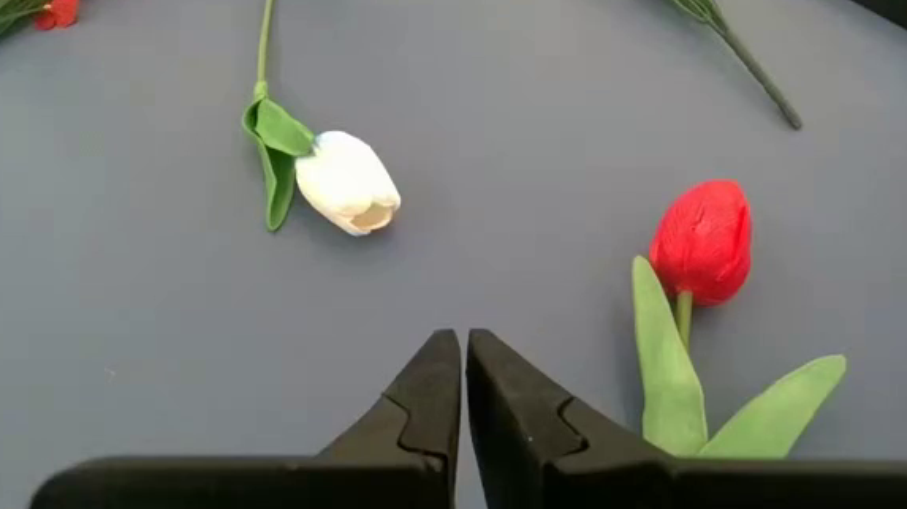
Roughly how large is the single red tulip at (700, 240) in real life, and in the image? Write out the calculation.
Real size ~ 4.4 cm
Endpoints: (700, 184), (700, 305)
Apparent size = 305 - 184 = 121 px
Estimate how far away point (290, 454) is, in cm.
15.2
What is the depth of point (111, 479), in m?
0.034
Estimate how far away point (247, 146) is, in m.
0.255
